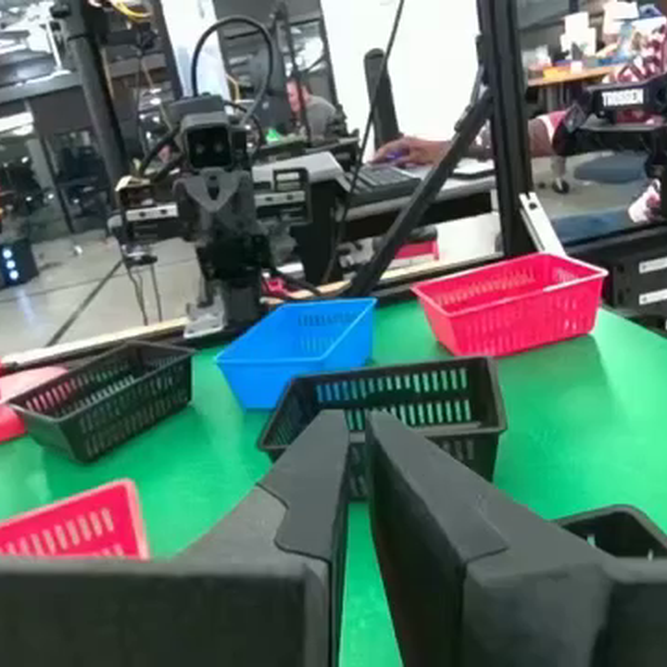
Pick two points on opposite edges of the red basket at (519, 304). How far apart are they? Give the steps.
Actual size ≈ 15.5 cm
Opposite edges: (433, 327), (603, 281)
Size in pixels = √((603 - 433)² + (327 - 281)²) = 176 px
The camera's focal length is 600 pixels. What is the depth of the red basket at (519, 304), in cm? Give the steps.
Distance = focal length × actual size / size in pixels = 600 × 15.5 / 176 = 52.8 cm
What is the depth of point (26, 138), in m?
4.92
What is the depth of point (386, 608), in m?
0.31
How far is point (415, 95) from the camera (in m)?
3.90
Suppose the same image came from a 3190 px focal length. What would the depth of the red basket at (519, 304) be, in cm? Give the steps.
Distance = focal length × actual size / size in pixels = 3190 × 15.5 / 176 = 280.9 cm
